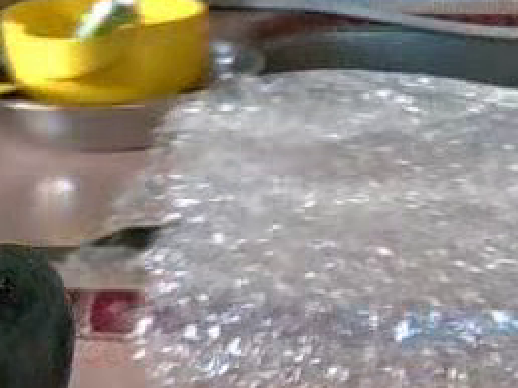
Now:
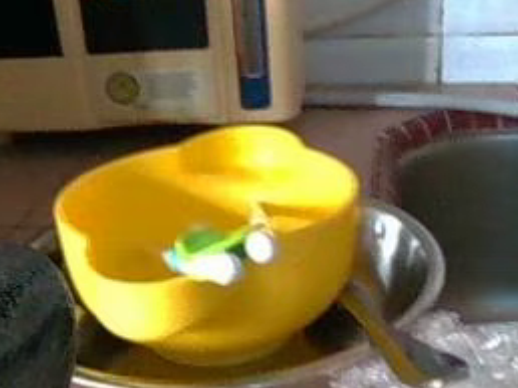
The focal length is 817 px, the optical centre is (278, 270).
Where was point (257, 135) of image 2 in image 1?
out of view
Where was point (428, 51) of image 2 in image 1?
out of view
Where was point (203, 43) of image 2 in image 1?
out of view
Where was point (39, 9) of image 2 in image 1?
out of view
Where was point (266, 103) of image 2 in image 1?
out of view
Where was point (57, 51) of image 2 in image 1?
out of view
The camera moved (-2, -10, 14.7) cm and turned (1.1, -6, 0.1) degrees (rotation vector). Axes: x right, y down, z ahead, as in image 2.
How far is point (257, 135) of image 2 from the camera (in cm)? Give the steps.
Match in image 1: out of view, so can't triangulate
Estimated depth ≈ 34.5 cm
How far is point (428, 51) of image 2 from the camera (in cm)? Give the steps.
Match in image 1: out of view, so can't triangulate
Estimated depth ≈ 60.9 cm
